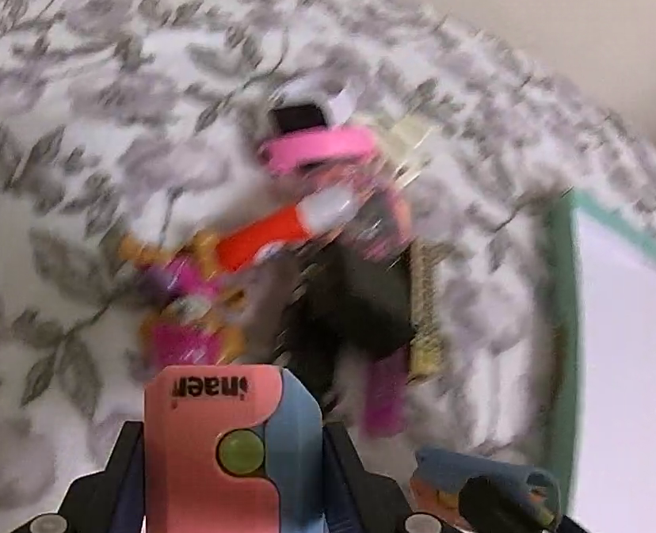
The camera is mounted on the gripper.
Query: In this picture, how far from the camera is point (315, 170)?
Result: The camera is 275 millimetres from point (315, 170).
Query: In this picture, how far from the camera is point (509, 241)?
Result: The camera is 329 millimetres from point (509, 241).
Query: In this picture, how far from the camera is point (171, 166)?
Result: The camera is 273 millimetres from point (171, 166).
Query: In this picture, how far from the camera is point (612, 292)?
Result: The camera is 343 millimetres from point (612, 292).
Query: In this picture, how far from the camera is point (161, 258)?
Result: The camera is 223 millimetres from point (161, 258).
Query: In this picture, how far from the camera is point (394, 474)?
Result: The camera is 229 millimetres from point (394, 474).
